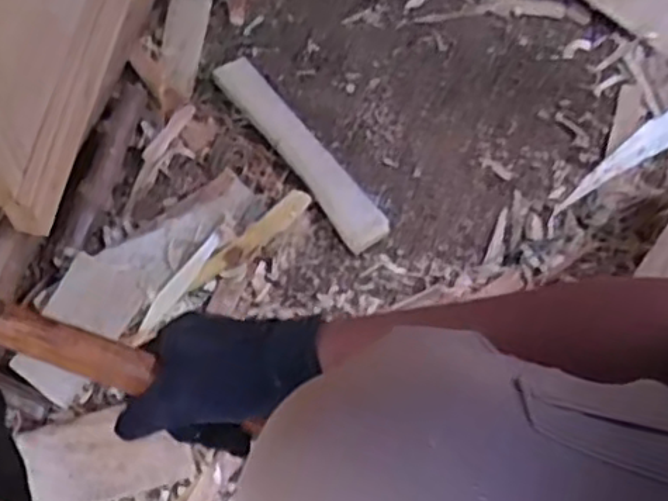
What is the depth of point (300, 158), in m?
0.891
